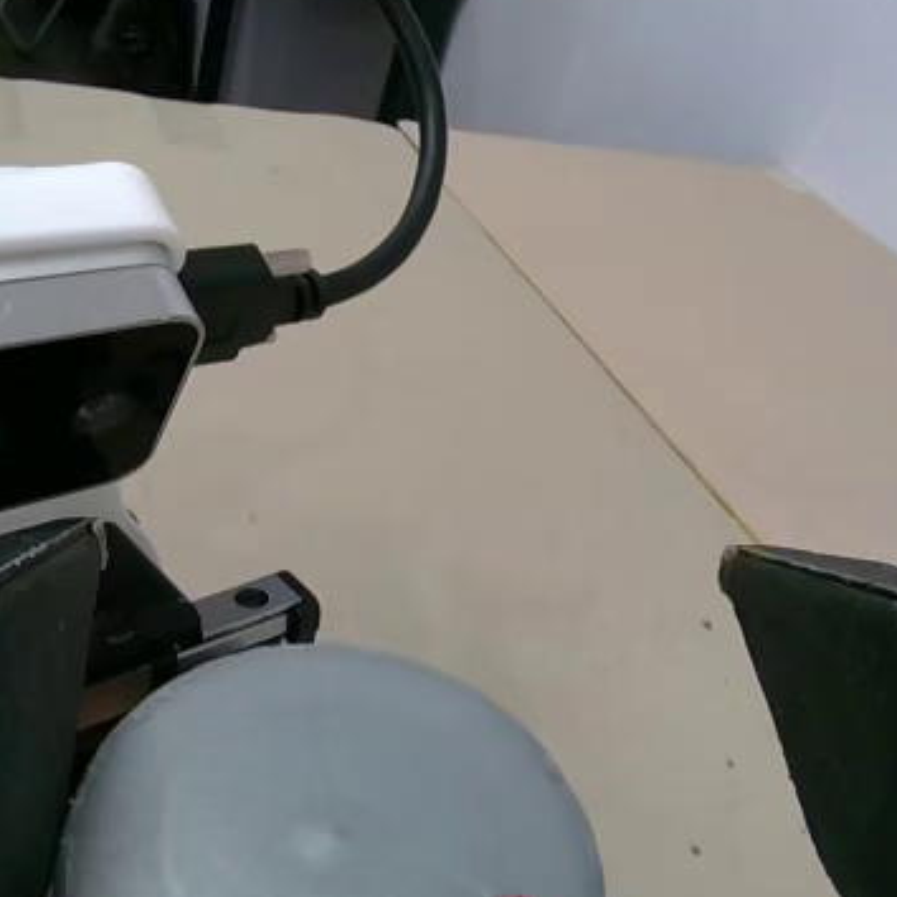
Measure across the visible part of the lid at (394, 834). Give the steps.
Real span ≈ 4.7 cm
Opposite edges: (75, 805), (595, 853)
Span in the image = √((595 − 75)² + (853 − 805)²) = 522 px
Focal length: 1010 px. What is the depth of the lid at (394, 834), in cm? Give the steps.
Depth = focal length × real span / span in the image = 1010 × 4.7 / 522 = 9.1 cm
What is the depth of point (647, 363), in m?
0.526
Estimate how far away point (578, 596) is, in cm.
36.1
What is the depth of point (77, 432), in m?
0.136
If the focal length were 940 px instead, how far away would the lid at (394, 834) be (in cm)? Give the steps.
Depth = focal length × real span / span in the image = 940 × 4.7 / 522 = 8.5 cm
